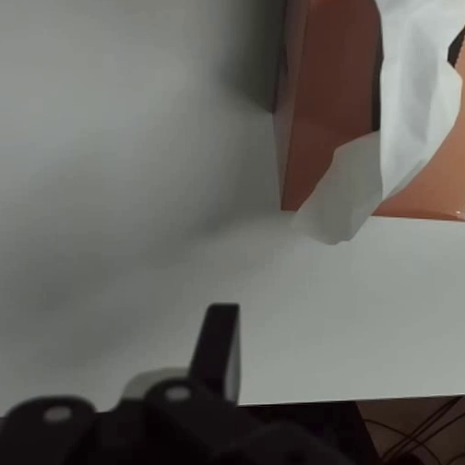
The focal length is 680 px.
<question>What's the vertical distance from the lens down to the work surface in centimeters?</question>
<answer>about 44.5 centimeters</answer>
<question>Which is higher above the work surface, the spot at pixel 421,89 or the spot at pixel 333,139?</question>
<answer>the spot at pixel 421,89</answer>
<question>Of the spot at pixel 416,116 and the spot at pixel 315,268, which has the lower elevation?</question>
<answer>the spot at pixel 315,268</answer>
